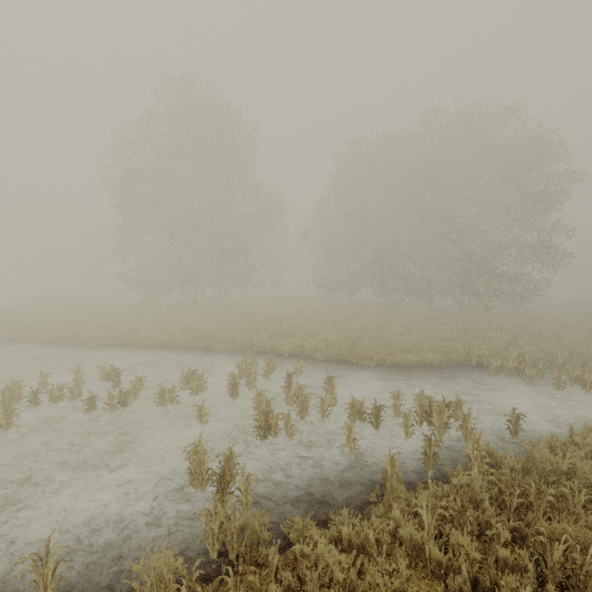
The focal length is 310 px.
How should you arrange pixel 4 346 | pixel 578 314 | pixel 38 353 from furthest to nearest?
pixel 578 314
pixel 4 346
pixel 38 353

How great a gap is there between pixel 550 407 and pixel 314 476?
8037 millimetres

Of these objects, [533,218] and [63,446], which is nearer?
[63,446]

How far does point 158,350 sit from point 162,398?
6.54 meters

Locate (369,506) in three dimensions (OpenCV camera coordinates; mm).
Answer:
(1200, 3445, 4954)

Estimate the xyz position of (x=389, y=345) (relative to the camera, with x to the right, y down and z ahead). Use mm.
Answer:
(4210, 2240, 13717)

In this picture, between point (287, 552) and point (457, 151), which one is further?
point (457, 151)

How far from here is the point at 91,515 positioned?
16.0ft

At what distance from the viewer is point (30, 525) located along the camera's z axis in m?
4.67

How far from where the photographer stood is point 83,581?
374 centimetres

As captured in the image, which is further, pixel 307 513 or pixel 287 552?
pixel 307 513

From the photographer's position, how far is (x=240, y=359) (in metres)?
13.3

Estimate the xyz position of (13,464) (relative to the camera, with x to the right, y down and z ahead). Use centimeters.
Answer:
(-579, 347, 625)

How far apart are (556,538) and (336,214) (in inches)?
1192

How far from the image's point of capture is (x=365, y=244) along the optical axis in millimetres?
28123

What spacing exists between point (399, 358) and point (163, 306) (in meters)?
21.1

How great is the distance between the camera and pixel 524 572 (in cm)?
374

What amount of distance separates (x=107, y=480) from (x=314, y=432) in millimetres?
4404

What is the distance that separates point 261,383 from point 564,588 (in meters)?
8.39

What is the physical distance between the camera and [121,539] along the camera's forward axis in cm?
438

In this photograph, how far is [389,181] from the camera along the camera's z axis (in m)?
26.9

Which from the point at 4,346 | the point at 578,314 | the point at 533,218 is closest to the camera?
the point at 4,346
